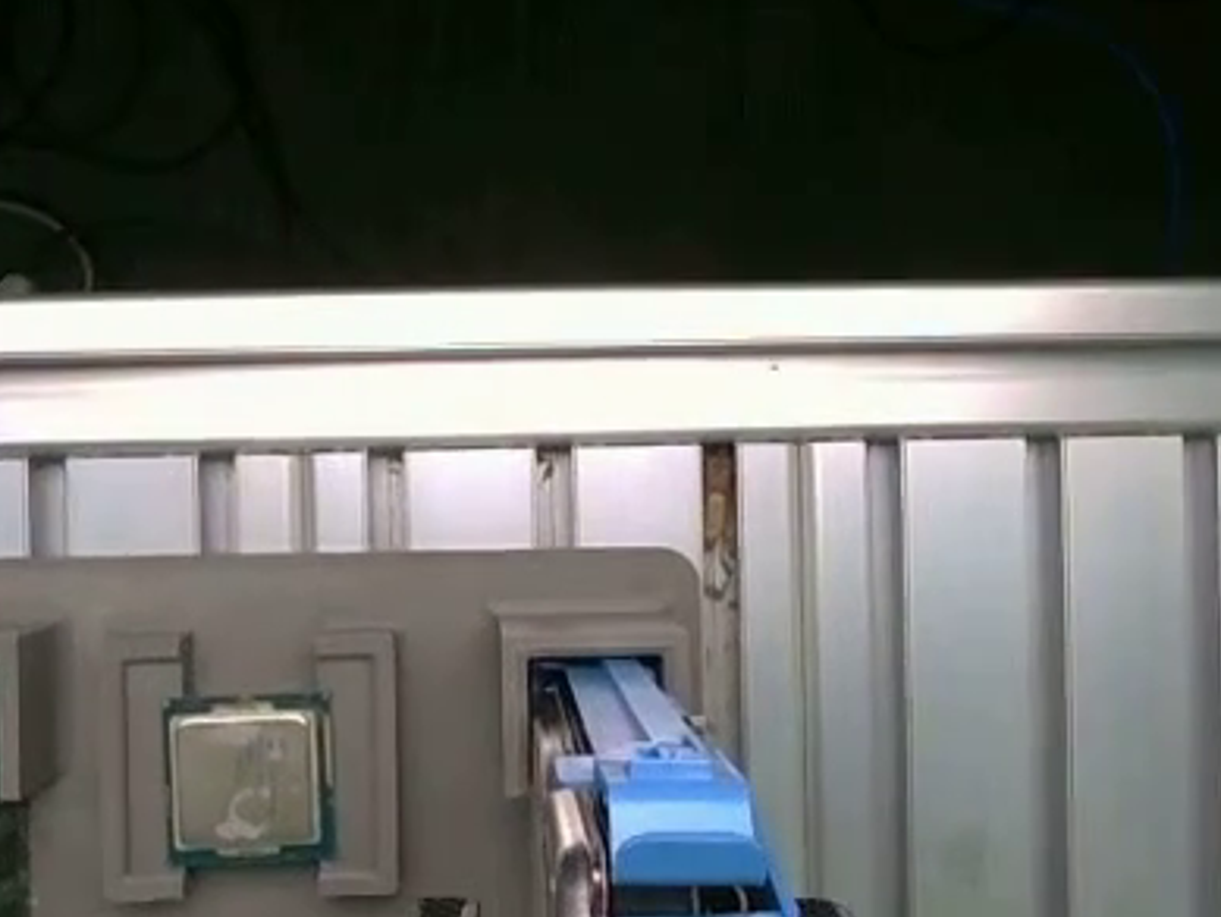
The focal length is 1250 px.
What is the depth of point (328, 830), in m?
0.275
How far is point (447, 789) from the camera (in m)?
0.286
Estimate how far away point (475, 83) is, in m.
1.135
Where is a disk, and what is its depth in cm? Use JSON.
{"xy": [635, 761], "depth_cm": 16.1}
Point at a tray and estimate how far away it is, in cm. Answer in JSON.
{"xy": [431, 604], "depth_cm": 28.8}
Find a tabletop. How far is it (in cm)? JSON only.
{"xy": [1122, 730], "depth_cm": 30.3}
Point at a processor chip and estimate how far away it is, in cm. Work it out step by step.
Pixel: (249, 783)
Edge pixels: (246, 699), (252, 862)
Span in the image = √((252 - 246)² + (862 - 699)²) = 163 px
Real span ≈ 3.6 cm
Distance = focal length × real span / span in the image = 1250 × 3.6 / 163 = 27.6 cm
